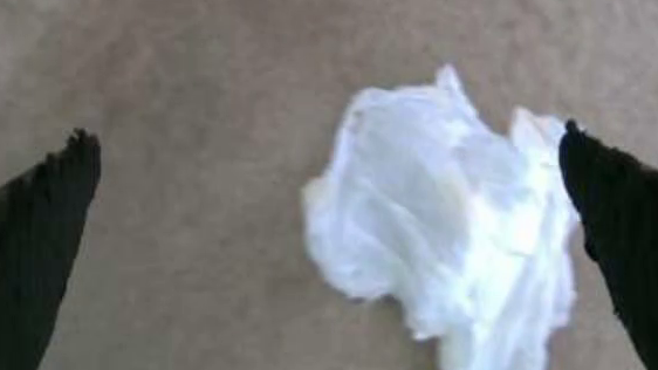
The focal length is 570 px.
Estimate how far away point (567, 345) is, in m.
0.197
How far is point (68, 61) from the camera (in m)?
0.237
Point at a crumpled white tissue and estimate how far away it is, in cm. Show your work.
Location: (444, 231)
Opposite edges: (334, 288), (571, 240)
Size in the image = √((571 − 334)² + (288 − 240)²) = 242 px
True size ≈ 8.3 cm
Distance = focal length × true size / size in the image = 570 × 8.3 / 242 = 19.5 cm
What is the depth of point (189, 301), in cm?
21.1
